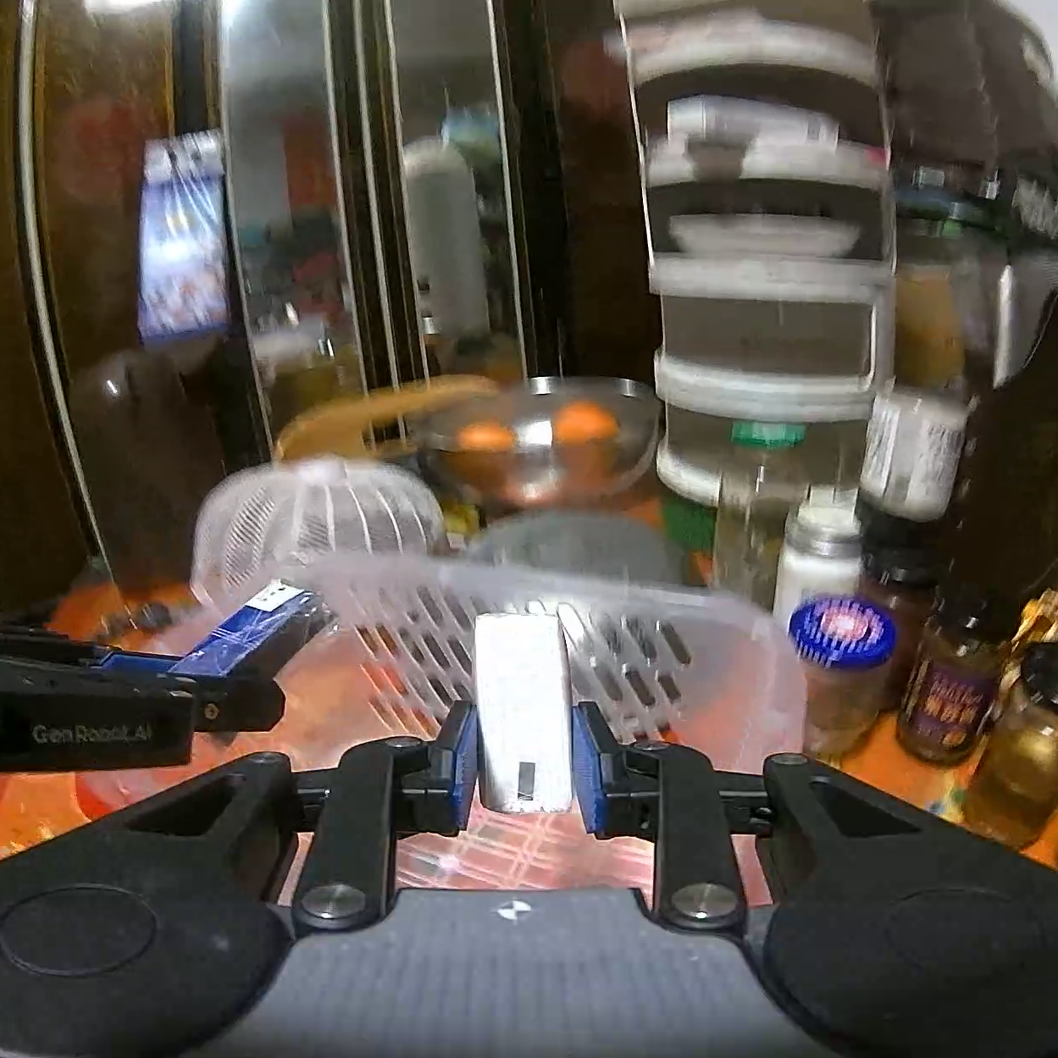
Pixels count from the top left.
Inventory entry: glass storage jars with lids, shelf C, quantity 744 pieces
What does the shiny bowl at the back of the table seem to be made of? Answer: It seems to be made of metal.
I need to know which is nearer the camera, the basket at <701, 644> or the object at <260, 626>. Reply in plain English. Answer: Closer: the object at <260, 626>
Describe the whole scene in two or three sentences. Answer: A black gripper with blue pads holds a white rectangular block over a translucent slotted basket on an orange surface. Behind the basket are a white ribbed basket-like item and a shiny metal bowl with orange round things in it. Jars and a tall tiered clear-and-white container stand on the right, with dark panels and reflective glass at the back.
The object at <521, 719> — how wide is it in reality, in millimetres? A rough figure will do. Reply in plain English. Answer: 19mm wide.
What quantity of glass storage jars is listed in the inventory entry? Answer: 744 pieces
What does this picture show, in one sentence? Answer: It shows a gripper holding a white block above a plastic basket on a cluttered table with jars, a bowl and a tiered container.
